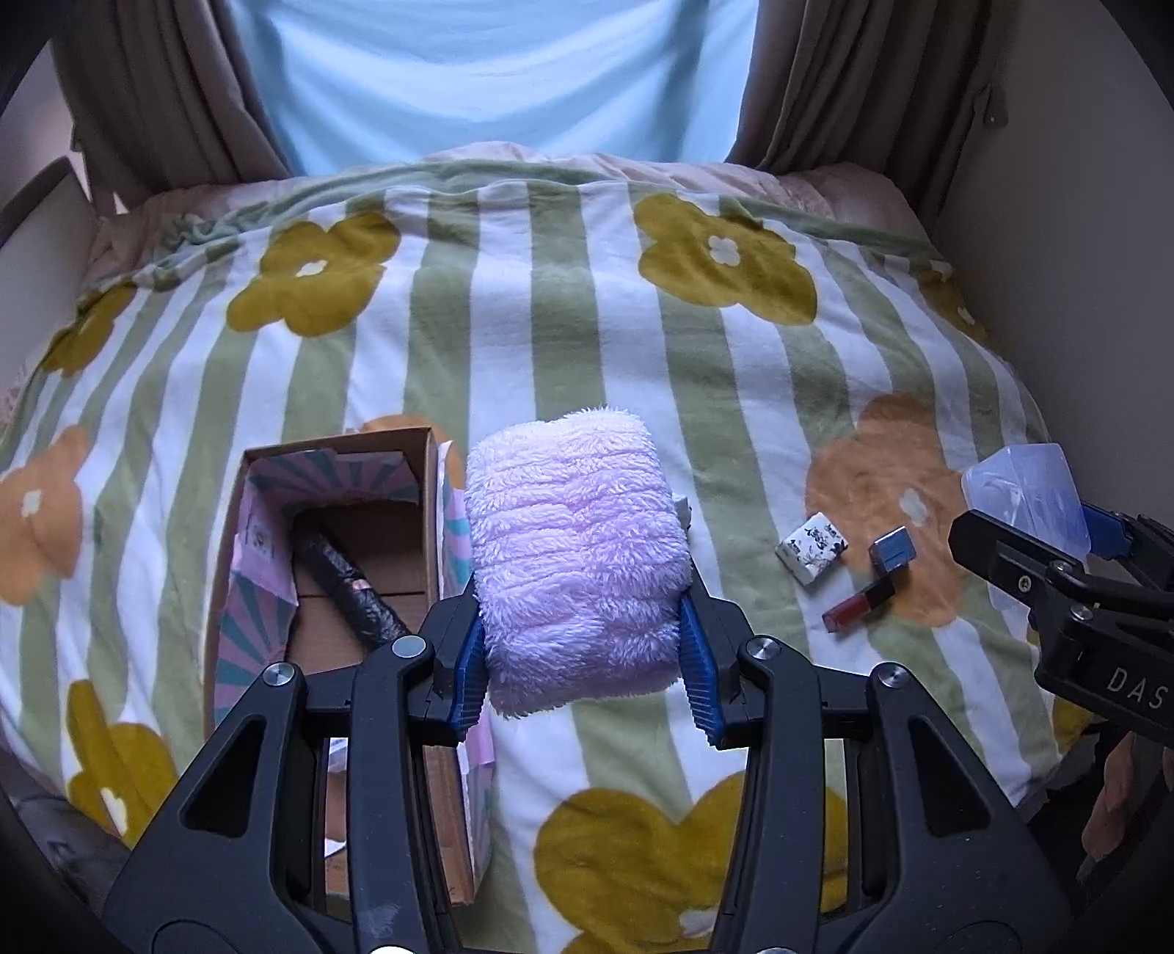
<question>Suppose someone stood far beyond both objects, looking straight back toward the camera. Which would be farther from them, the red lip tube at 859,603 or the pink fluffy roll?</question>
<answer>the pink fluffy roll</answer>
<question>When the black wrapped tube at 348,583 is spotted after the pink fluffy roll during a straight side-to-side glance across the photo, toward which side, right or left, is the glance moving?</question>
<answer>left</answer>
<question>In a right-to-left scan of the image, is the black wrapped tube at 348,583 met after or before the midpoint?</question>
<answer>after</answer>
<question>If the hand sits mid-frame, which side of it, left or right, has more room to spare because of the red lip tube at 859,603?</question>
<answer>left</answer>
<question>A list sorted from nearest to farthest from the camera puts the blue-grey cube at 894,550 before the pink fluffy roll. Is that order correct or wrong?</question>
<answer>wrong</answer>
